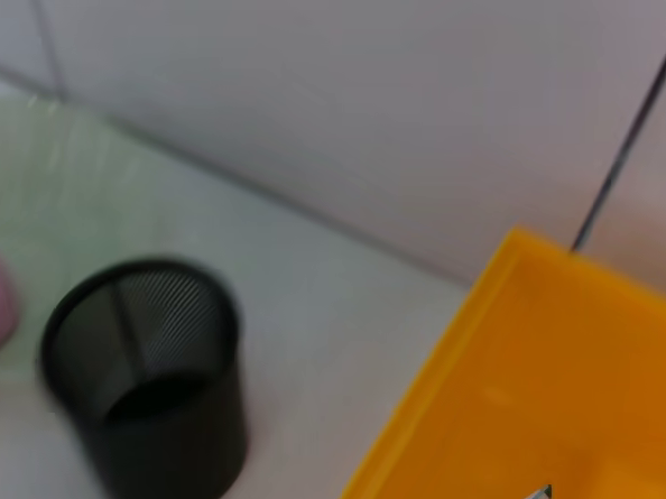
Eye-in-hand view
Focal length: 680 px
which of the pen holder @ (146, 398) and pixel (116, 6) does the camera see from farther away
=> Pixel (116, 6) is further away.
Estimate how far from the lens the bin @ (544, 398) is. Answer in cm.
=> Somewhere near 37 centimeters.
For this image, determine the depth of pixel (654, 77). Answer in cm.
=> 29 centimeters.
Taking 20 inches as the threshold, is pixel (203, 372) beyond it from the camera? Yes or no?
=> No
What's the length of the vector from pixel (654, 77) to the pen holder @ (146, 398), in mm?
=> Roughly 297 millimeters in a straight line.
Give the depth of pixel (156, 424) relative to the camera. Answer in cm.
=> I'd say 27 centimeters.
